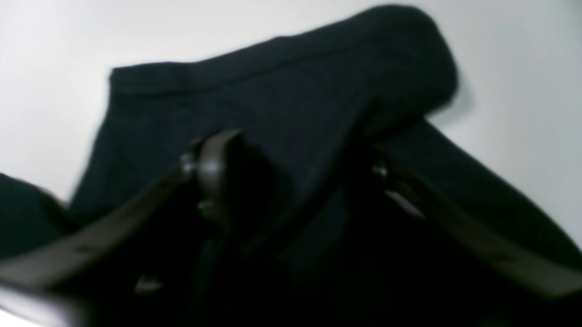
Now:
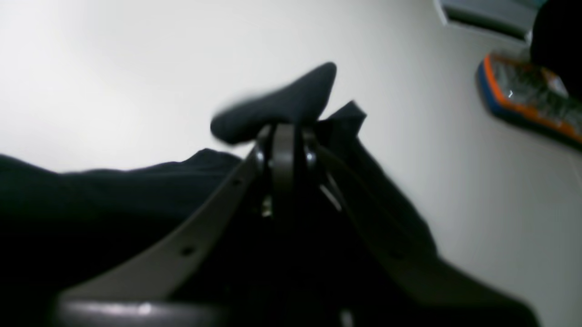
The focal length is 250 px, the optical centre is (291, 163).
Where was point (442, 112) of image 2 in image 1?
out of view
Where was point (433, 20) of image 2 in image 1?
out of view
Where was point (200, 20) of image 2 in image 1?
[179, 21]
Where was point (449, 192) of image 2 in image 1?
out of view
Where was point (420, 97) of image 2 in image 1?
out of view
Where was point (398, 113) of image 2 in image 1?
out of view
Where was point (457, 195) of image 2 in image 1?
out of view
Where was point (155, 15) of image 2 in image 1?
[99, 37]
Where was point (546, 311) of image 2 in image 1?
out of view
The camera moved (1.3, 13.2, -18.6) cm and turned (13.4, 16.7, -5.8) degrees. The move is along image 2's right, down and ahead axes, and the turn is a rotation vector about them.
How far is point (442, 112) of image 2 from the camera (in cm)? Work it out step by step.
In image 1: out of view, so can't triangulate
Estimated depth: about 33.8 cm
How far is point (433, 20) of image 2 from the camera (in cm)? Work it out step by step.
In image 1: out of view, so can't triangulate
Estimated depth: about 48.2 cm
